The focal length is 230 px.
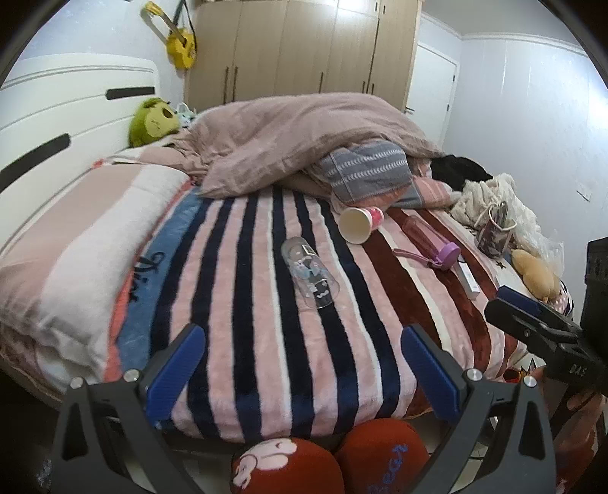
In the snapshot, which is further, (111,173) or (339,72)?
(339,72)

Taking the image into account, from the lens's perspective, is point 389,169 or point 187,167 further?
point 187,167

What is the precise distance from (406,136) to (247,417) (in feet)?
3.217

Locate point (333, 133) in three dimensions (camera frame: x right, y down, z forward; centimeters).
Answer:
(8.9, -36.6, 61.8)

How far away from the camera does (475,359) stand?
320 millimetres

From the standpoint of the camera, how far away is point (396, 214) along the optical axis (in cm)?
69.8

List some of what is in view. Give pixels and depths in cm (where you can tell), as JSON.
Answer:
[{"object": "clear glass cup", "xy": [310, 276]}, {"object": "paper cup", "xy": [359, 224], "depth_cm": 50.4}, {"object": "green plush", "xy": [152, 120], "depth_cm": 80.7}, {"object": "striped blanket", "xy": [266, 342], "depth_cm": 31.2}, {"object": "bunched duvet", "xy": [304, 141], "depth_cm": 63.1}]

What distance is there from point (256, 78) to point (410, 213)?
6.206 ft

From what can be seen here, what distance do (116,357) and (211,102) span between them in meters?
2.237

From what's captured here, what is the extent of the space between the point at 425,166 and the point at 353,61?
5.308ft

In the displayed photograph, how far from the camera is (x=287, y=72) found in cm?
162.0

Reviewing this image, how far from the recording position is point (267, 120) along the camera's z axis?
70.7 cm

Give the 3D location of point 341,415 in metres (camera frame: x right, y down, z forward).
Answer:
(0.056, 0.227, 0.275)

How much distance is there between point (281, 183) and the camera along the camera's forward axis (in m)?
0.762

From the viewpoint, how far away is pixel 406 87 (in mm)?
1766

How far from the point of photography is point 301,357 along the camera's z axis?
0.307 meters

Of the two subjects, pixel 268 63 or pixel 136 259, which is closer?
pixel 136 259

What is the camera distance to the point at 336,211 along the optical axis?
0.664m
